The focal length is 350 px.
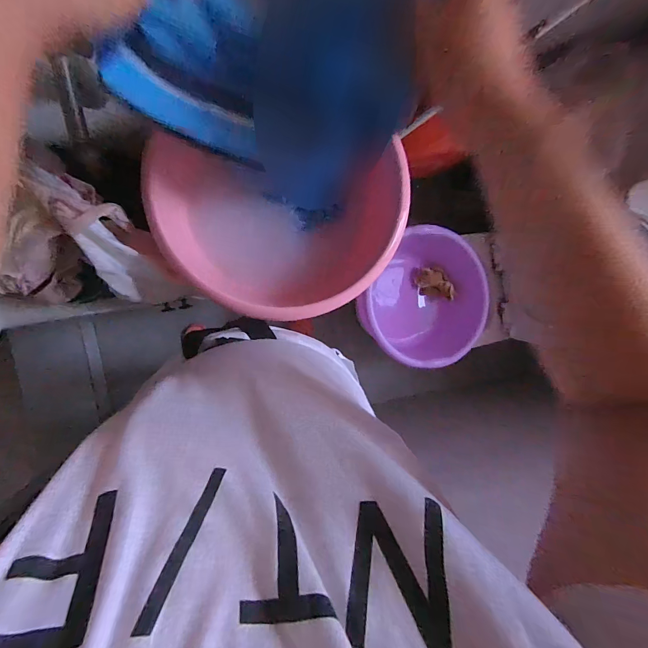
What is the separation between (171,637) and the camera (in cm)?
15.4

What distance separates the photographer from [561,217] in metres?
0.89

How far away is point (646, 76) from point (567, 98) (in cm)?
13.9

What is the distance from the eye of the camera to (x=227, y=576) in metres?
0.18

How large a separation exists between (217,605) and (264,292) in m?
0.51

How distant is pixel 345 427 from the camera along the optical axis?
28.2 centimetres

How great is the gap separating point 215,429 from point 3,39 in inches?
10.23

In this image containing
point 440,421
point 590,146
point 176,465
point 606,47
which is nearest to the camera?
point 176,465

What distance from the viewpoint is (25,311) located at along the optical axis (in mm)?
532

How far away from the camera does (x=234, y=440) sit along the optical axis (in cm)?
25.9

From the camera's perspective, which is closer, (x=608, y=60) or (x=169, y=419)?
(x=169, y=419)

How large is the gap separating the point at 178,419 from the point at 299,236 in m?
0.41

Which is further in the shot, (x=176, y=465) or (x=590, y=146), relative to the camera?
(x=590, y=146)

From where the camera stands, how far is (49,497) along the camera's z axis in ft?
0.64

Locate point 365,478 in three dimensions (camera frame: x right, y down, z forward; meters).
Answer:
(0.028, 0.105, 0.242)

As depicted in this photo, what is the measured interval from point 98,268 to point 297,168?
0.32m

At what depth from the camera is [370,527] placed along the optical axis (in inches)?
8.53

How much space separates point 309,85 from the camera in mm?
493

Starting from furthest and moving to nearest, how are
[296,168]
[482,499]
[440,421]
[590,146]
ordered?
[440,421]
[482,499]
[590,146]
[296,168]

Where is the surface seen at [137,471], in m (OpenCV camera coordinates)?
(-0.116, 0.092, 0.214)

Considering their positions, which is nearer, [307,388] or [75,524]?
[75,524]

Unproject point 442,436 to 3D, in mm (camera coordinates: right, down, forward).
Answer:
(461, 438, 1398)

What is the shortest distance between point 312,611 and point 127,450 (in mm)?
145
